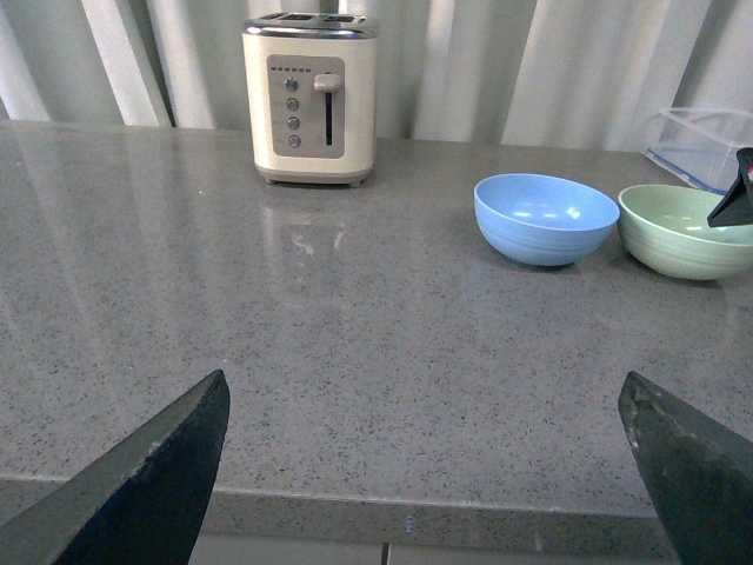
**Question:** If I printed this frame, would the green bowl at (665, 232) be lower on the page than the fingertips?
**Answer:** No.

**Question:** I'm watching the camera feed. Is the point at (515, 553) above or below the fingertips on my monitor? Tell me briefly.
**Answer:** The point at (515, 553) appears below the fingertips in the picture.

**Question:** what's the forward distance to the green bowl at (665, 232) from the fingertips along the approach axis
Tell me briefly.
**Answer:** 28.5 centimetres along the approach axis.

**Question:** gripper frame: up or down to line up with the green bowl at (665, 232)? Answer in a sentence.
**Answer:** It's down in the gripper's frame.

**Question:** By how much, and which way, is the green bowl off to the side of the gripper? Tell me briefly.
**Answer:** Estimate: 23.4 centimetres right.

